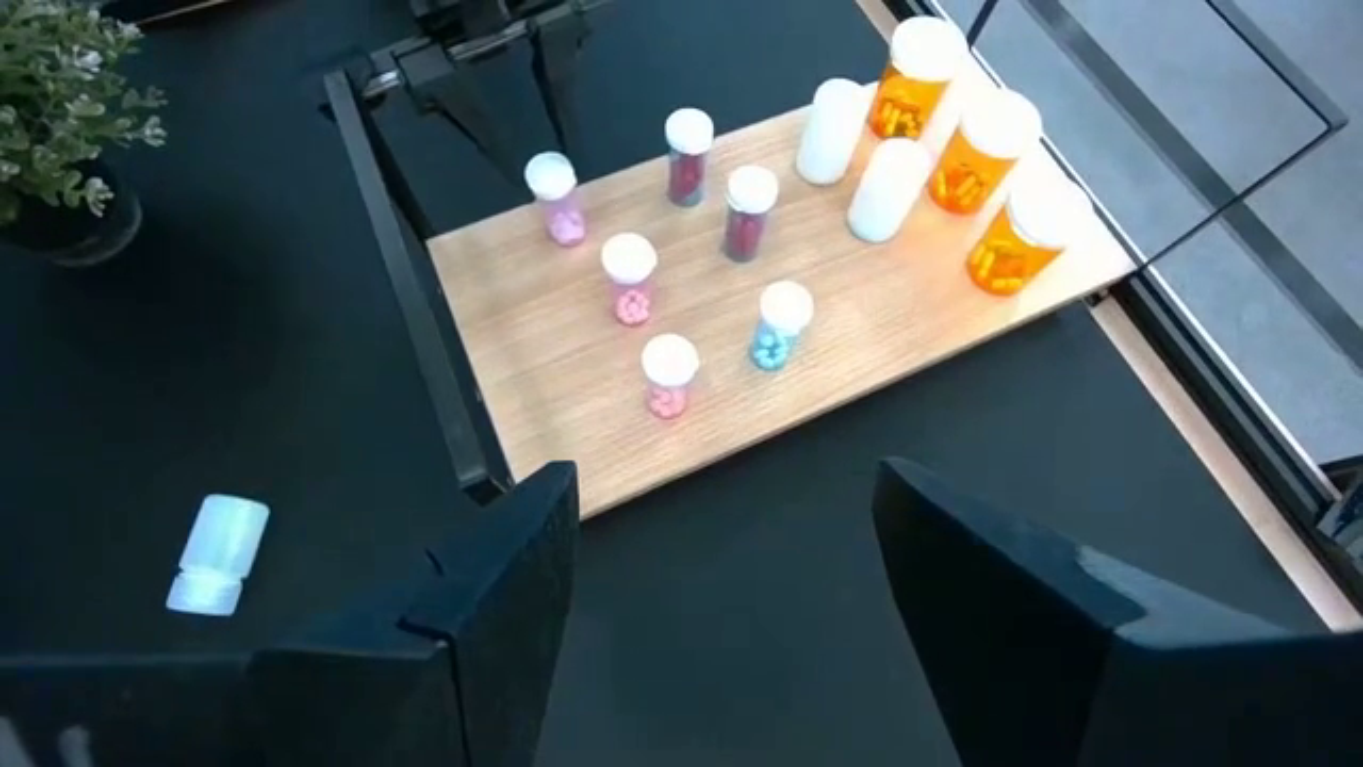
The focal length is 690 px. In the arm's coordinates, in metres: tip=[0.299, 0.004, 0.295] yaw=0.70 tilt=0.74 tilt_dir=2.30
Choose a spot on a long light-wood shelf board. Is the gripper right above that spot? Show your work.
Long light-wood shelf board: pixel (906, 312)
Going straight down, the gripper lands at: (709, 616)
Offset right in the picture: about 0.122 m
Offset up in the picture: about 0.171 m
Picture right, in the arm's axes = (cos(yaw), sin(yaw)) = (cos(0.70), sin(0.70)) = (0.765, 0.644)
Picture up, in the arm's axes = (-sin(yaw), cos(yaw)) = (-0.644, 0.765)
Move = offset right * picture right + offset up * picture up = 0.122 * (0.765, 0.644) + 0.171 * (-0.644, 0.765) = (-0.017, 0.209) m
Target = tip + move = (0.299, 0.004) + (-0.017, 0.209) = (0.282, 0.213) m
Length of the move = sqrt((-0.017)^2 + 0.209^2) = 0.210 m
Lined up (within 0.02 m)? 0.210 >= 0.02, so no
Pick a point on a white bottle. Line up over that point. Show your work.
White bottle: pixel (901, 160)
Going straight down, the gripper lands at: (709, 616)
Offset right in the picture: about 0.109 m
Offset up in the picture: about 0.230 m
Picture right, in the arm's axes = (cos(yaw), sin(yaw)) = (cos(0.70), sin(0.70)) = (0.765, 0.644)
Picture up, in the arm's axes = (-sin(yaw), cos(yaw)) = (-0.644, 0.765)
Move = offset right * picture right + offset up * picture up = 0.109 * (0.765, 0.644) + 0.230 * (-0.644, 0.765) = (-0.065, 0.246) m
Target = tip + move = (0.299, 0.004) + (-0.065, 0.246) = (0.234, 0.250) m
Length of the move = sqrt((-0.065)^2 + 0.246^2) = 0.254 m
Lined up before the move (within 0.02 m)? 0.254 >= 0.02, so no
